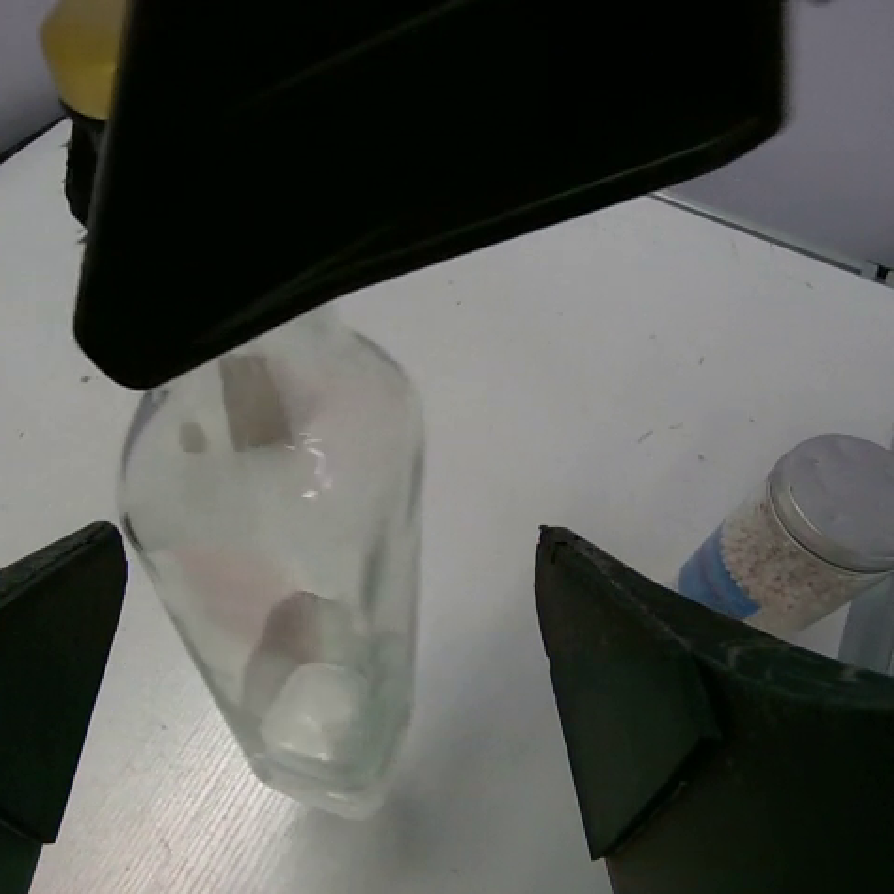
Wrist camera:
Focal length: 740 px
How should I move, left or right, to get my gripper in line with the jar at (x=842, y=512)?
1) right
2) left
1)

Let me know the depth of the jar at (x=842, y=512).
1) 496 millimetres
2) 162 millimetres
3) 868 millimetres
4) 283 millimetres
4)

